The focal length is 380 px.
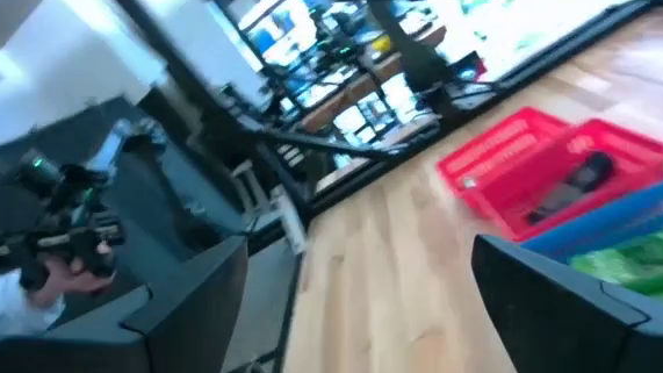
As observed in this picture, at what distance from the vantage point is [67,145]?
9.070 ft

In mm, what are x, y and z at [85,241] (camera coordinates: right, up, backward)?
(-293, -65, -447)

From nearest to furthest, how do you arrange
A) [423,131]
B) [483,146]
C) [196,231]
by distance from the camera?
1. [483,146]
2. [423,131]
3. [196,231]

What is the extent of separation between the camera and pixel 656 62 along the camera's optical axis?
0.51 m

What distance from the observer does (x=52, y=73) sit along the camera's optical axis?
11.126 feet

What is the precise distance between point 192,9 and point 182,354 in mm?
3589

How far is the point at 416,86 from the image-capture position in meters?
0.70

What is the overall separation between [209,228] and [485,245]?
0.88 m

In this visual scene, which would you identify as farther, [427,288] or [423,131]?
[423,131]

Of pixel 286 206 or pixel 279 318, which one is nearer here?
pixel 279 318

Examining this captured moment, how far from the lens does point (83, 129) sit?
297.2cm

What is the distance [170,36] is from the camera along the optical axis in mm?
716

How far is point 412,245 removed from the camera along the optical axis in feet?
1.75

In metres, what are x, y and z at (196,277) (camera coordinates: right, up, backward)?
(-0.028, -0.019, -0.078)

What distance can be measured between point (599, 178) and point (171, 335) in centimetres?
44.9

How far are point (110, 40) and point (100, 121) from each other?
85.8cm

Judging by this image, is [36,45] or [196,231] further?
[36,45]

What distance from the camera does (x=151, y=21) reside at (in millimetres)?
698

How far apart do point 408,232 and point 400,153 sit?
24.2cm

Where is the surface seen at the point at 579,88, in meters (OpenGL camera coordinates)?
(0.382, 0.150, -0.578)

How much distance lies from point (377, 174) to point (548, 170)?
1.287 feet

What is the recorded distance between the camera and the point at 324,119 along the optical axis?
6.115ft

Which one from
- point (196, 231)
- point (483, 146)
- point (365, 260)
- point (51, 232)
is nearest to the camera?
point (51, 232)
